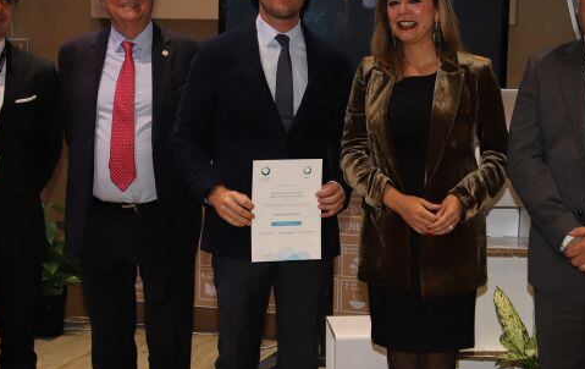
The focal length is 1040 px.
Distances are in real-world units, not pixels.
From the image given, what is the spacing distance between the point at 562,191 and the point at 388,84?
580 mm

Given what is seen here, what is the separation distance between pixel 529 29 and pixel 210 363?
2254 mm

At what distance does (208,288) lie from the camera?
554 cm

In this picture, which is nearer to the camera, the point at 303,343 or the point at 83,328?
the point at 303,343

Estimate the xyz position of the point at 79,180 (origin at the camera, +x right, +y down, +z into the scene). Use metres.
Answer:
(-0.68, -0.01, 3.40)

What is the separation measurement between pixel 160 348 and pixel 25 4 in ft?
9.65

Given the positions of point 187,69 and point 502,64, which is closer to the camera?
point 187,69

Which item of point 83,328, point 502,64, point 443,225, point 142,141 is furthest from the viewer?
point 83,328

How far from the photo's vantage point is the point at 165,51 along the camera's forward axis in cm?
345

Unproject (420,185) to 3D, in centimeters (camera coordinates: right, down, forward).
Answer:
(36, 0, 293)

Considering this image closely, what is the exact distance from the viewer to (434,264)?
292cm

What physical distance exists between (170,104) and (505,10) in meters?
1.85

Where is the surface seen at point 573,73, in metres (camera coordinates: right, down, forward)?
(0.81, -0.32, 2.93)

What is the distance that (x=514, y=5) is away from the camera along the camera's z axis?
16.4ft

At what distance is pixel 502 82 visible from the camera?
4.69 metres

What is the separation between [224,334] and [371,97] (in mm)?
878

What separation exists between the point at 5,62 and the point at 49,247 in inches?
91.9

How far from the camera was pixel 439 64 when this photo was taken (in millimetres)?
2979

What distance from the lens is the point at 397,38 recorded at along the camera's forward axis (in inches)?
118

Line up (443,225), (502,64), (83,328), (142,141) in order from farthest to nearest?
(83,328), (502,64), (142,141), (443,225)

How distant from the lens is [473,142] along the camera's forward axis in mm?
2989

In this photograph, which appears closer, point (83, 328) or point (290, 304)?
point (290, 304)

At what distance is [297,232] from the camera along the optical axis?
10.1 feet
